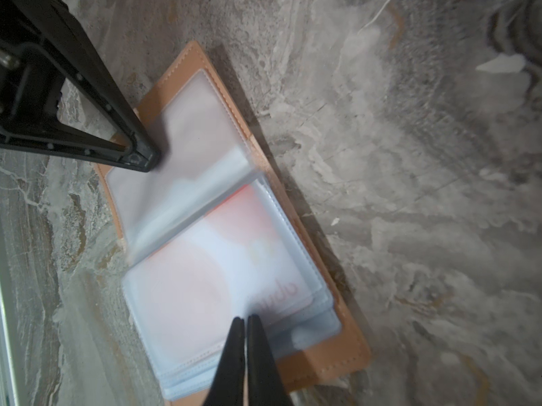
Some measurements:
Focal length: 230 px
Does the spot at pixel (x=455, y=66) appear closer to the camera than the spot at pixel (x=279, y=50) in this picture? yes
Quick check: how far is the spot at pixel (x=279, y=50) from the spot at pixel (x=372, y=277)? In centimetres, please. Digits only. 10.9
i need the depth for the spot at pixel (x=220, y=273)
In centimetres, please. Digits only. 10.2
